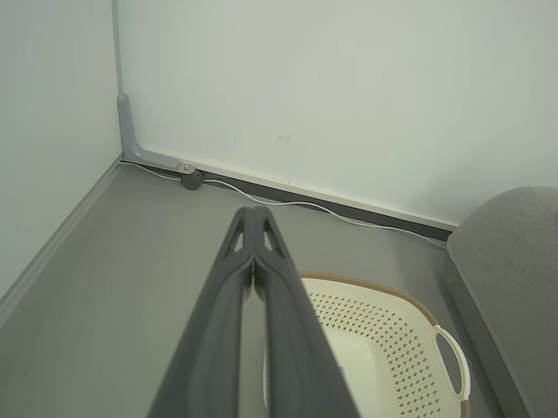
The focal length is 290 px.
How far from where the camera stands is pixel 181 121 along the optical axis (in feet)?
2.104

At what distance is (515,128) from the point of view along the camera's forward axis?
65.7 centimetres

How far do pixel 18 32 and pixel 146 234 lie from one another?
1.322ft

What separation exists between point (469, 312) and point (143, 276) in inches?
25.67

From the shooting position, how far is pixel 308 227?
2.457ft

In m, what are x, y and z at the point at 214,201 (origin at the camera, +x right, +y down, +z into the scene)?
(-0.167, -0.019, 0.715)

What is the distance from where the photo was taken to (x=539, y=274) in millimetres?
488

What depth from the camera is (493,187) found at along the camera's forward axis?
2.506 feet

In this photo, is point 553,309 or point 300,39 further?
point 300,39

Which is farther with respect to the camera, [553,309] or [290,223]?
[290,223]

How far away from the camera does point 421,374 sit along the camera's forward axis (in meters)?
0.468

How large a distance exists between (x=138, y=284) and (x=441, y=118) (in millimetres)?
713

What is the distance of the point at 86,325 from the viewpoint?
1.399 ft

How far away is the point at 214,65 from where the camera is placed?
56.1 cm

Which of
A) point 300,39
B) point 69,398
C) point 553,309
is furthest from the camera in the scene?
point 300,39

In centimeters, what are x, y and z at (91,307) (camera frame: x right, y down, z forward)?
(-31.9, 17.0, 44.8)

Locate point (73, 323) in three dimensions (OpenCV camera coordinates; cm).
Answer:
(-33.2, 18.8, 42.1)

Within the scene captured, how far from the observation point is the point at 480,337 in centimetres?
57.9

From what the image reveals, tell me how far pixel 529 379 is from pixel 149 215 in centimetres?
73.4

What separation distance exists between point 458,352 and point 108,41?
77.0 cm

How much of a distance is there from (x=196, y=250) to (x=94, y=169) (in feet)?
0.878

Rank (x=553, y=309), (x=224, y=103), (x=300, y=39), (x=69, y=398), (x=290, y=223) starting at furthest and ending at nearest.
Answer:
1. (x=290, y=223)
2. (x=224, y=103)
3. (x=300, y=39)
4. (x=553, y=309)
5. (x=69, y=398)

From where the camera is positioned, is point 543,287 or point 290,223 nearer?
point 543,287
